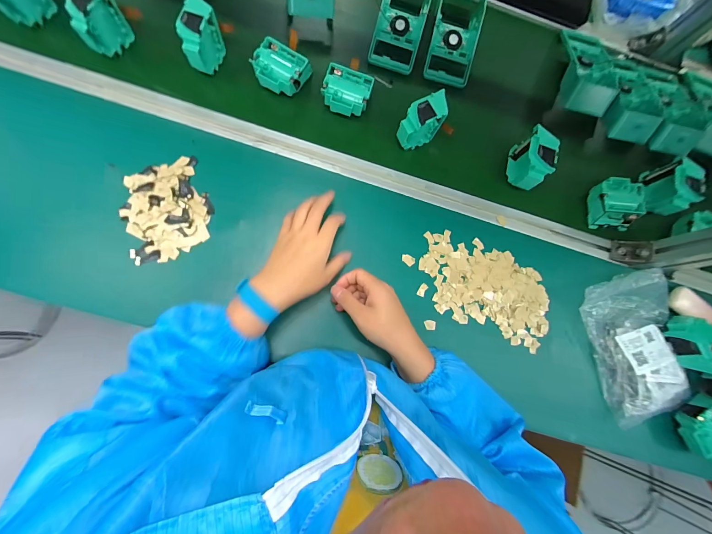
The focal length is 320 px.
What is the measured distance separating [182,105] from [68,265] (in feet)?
1.088

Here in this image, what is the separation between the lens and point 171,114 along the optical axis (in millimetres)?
494

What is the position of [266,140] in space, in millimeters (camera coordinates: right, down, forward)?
(-140, -198, 496)

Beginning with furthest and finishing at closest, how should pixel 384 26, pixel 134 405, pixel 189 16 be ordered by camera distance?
pixel 384 26 → pixel 189 16 → pixel 134 405

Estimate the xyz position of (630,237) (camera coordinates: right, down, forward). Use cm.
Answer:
(45.3, -4.8, 52.5)

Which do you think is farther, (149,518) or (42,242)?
(42,242)

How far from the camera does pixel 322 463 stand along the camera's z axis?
0.217m

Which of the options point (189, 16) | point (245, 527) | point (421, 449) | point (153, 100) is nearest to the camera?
point (245, 527)

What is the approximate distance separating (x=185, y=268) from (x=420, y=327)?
464mm

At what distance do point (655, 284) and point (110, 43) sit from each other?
91.0 centimetres

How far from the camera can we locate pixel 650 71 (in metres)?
0.601

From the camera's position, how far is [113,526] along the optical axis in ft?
0.569

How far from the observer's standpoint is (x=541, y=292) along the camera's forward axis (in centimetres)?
50.6

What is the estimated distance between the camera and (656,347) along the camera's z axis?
496mm

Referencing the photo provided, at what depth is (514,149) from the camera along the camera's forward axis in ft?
1.783

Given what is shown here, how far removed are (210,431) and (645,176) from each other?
74.7 cm

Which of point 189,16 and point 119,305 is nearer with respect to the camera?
point 189,16

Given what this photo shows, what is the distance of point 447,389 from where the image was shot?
1.252 feet

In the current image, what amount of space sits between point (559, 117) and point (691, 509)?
4.960 feet

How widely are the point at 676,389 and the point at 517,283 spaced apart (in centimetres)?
30.5

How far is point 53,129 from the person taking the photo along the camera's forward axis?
1.587ft

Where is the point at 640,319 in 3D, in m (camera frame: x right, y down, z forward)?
(0.455, 0.085, 0.509)

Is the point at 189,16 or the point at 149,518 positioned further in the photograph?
the point at 189,16
